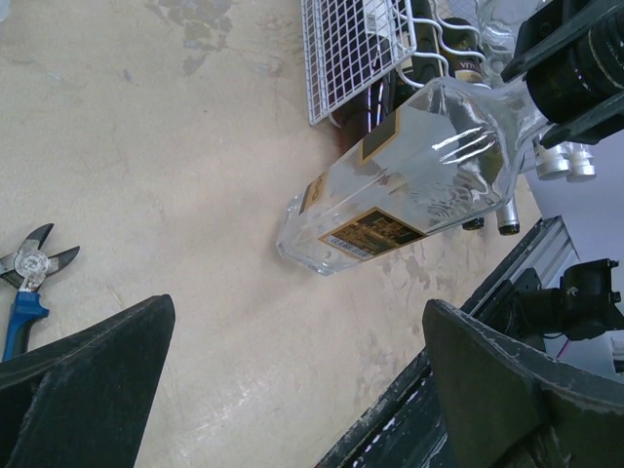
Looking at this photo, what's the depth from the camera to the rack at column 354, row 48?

Approx. 0.418 metres

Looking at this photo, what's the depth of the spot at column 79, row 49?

Approx. 0.331 metres

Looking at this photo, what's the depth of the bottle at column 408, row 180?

Approx. 0.236 metres

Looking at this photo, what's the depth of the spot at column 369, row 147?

Approx. 0.279 metres

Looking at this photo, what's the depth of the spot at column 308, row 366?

Approx. 0.388 metres

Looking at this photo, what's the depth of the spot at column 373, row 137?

Approx. 0.278 metres

